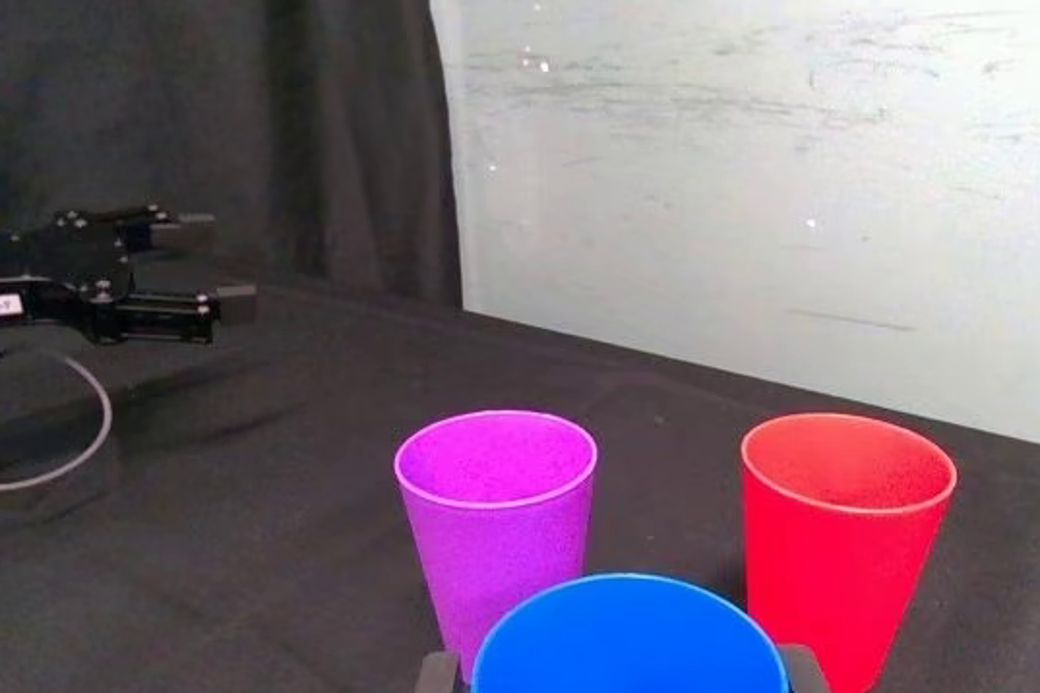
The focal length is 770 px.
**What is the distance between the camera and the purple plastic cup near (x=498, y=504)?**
0.215 meters.

